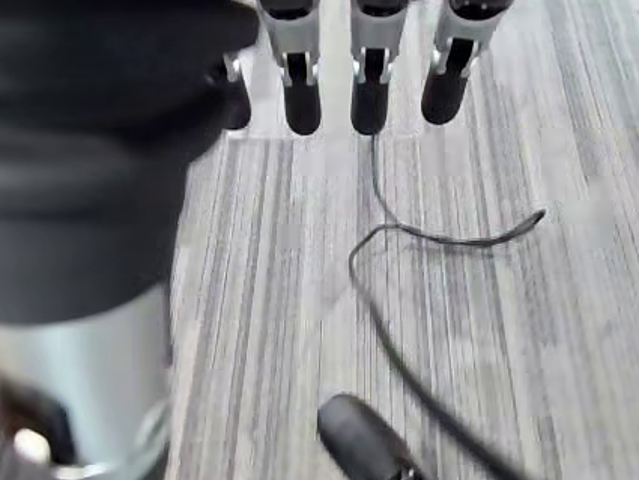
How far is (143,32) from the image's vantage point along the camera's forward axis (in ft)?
0.192

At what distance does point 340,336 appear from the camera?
604 millimetres

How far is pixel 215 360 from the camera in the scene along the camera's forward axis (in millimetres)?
624

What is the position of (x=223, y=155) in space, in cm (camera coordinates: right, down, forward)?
(-14.7, -13.1, 74.1)

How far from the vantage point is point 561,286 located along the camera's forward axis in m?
0.568

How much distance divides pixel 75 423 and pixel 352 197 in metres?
0.602

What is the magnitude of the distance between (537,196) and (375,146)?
242mm

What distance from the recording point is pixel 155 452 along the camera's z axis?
0.101 m

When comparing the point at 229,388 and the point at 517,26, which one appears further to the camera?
the point at 517,26

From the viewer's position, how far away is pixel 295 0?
0.137 m

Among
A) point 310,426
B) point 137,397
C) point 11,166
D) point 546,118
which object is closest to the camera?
point 11,166

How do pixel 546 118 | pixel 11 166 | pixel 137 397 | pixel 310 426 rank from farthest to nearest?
pixel 546 118
pixel 310 426
pixel 137 397
pixel 11 166

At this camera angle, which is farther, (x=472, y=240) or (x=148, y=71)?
(x=472, y=240)

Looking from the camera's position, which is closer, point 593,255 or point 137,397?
point 137,397

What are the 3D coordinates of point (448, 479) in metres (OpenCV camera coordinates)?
(0.143, 0.263, 0.517)

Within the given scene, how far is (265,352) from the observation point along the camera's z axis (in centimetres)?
61.5

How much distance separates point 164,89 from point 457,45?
10.8 cm

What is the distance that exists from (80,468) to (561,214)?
24.92 inches

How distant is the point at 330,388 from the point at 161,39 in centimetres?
56.2

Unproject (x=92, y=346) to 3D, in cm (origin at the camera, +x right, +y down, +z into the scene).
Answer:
(-3.6, 1.7, 7.9)

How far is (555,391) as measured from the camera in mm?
526

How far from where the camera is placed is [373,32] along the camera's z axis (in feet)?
0.518
